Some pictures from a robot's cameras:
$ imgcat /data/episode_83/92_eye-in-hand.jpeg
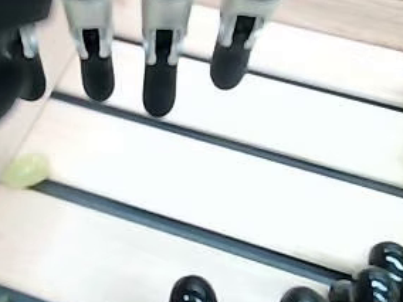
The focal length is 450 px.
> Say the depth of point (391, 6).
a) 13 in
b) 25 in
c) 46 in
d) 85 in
a
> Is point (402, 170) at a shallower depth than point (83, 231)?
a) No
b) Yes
a
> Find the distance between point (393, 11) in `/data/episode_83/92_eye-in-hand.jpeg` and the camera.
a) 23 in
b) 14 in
b
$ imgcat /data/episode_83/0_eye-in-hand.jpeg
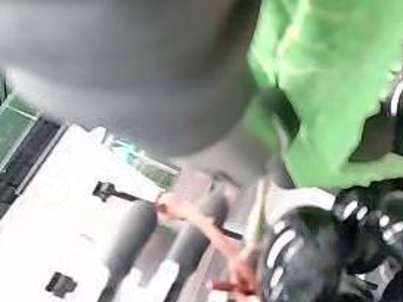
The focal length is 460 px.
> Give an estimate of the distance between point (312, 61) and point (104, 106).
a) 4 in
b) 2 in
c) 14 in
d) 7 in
b
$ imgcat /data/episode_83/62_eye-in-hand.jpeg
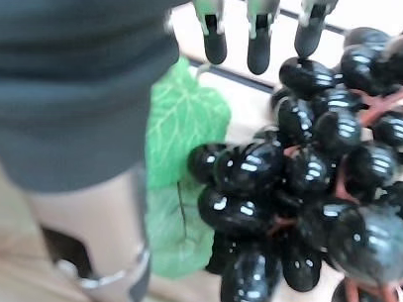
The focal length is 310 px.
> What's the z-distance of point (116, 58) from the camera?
2 in
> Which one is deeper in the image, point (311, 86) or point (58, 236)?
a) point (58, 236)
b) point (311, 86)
b
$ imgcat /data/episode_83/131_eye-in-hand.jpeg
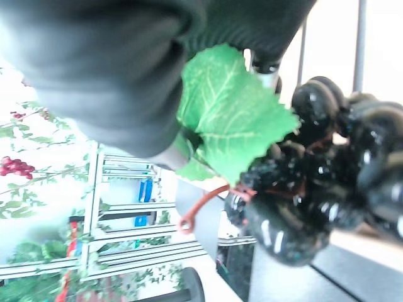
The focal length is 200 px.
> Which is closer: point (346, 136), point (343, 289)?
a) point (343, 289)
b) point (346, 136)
b
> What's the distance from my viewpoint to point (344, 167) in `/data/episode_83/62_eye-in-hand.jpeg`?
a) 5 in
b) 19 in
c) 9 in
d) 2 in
a
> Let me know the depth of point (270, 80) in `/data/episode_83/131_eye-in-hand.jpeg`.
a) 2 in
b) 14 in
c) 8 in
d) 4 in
d
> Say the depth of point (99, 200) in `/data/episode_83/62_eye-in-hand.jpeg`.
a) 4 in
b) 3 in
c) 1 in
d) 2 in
b
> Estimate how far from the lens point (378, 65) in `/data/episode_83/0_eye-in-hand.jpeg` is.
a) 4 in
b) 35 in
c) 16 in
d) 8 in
a
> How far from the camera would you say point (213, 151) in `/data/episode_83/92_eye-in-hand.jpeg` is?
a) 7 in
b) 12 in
b
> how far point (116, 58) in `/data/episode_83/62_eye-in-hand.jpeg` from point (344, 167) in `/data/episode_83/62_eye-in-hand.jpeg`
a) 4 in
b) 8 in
a
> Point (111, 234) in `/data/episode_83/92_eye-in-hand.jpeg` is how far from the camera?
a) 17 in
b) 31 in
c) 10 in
c
